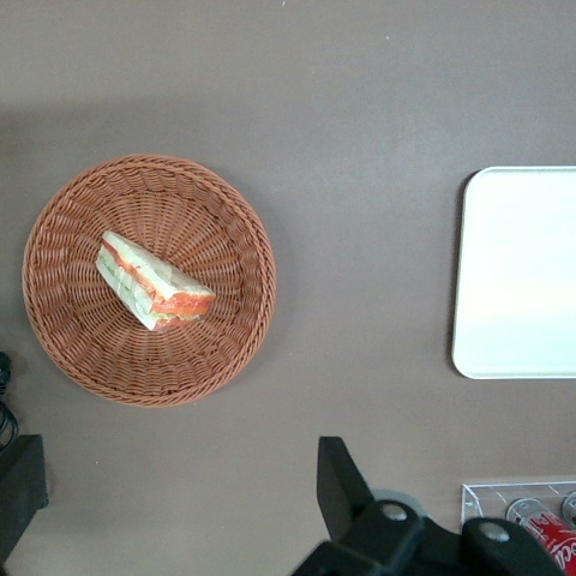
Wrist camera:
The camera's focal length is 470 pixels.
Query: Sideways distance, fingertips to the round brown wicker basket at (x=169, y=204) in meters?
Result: left by 0.045
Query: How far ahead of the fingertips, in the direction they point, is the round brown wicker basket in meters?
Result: 0.417
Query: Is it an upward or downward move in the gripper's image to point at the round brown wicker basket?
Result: up
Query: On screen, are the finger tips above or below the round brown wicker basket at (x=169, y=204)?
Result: below
